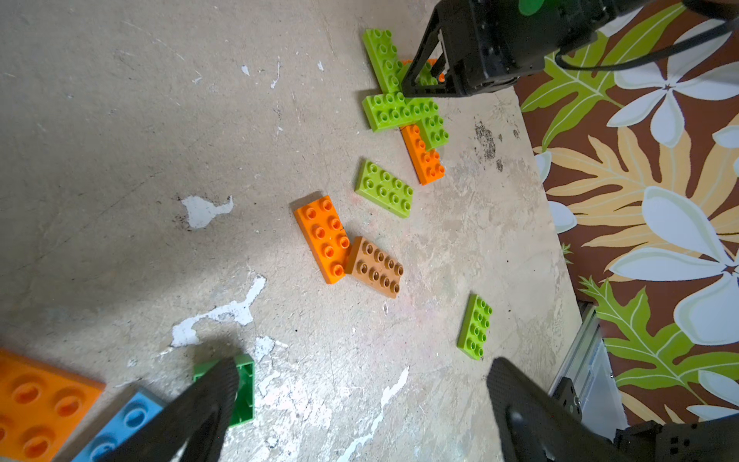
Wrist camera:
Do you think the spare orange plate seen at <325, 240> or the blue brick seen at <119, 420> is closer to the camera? The blue brick is nearer.
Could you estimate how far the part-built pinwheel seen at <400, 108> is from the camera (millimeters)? Somewhere near 270 millimeters.
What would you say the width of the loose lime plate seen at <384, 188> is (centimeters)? About 3.2 centimeters across.
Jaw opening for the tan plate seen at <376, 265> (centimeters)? Just about 3.2 centimeters.
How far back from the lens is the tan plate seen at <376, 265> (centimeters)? About 22.6 centimeters from the camera.
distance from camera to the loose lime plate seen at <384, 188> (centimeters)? The camera is 25.1 centimeters from the loose lime plate seen at <384, 188>.
